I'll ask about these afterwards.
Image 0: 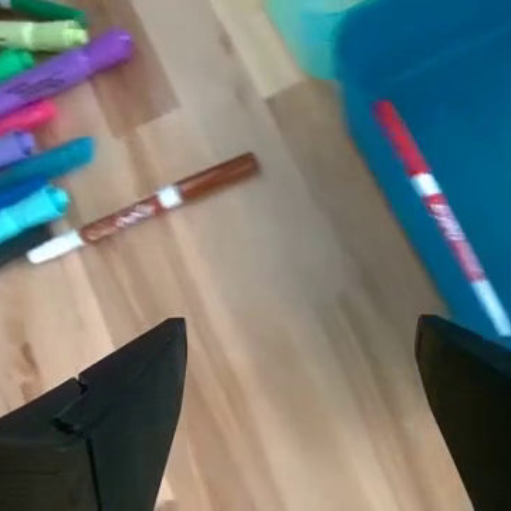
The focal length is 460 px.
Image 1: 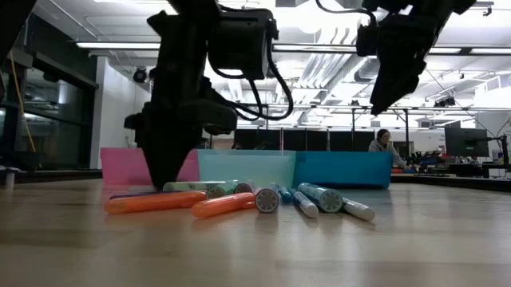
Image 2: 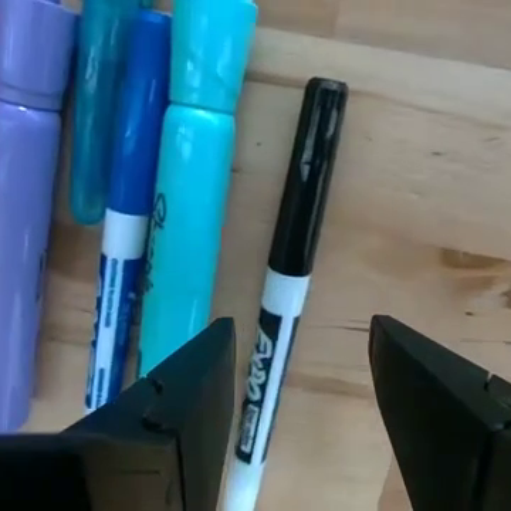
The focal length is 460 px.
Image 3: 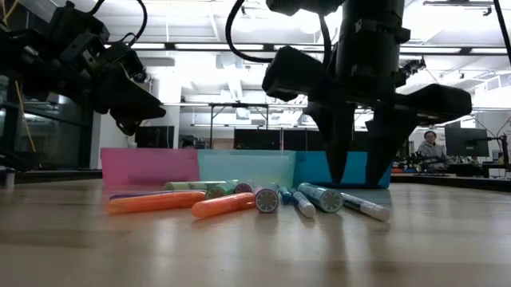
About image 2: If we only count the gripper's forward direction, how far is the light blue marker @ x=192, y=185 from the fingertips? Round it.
Looks like 1cm.
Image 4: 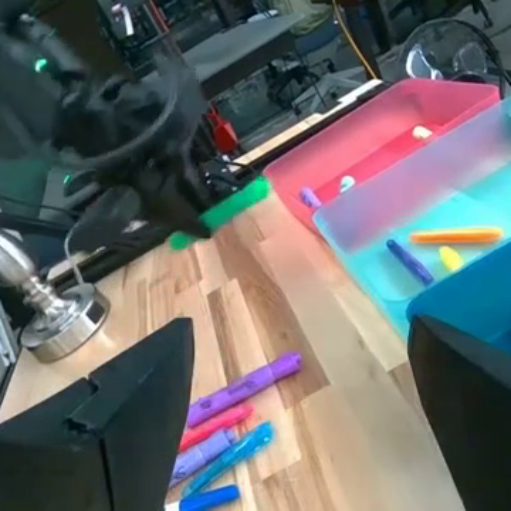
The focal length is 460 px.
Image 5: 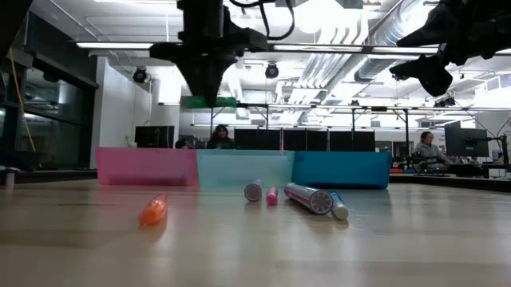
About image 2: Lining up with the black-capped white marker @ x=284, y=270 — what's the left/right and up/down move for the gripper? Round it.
You'd go 1cm left and 1cm up.
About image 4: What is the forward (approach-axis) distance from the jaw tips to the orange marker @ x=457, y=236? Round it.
Roughly 32cm ahead of the tips.
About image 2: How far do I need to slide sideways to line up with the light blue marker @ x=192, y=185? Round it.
3cm left, more or less.
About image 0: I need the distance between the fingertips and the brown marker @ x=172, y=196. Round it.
Roughly 16cm.
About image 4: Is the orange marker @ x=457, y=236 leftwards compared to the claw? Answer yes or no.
No
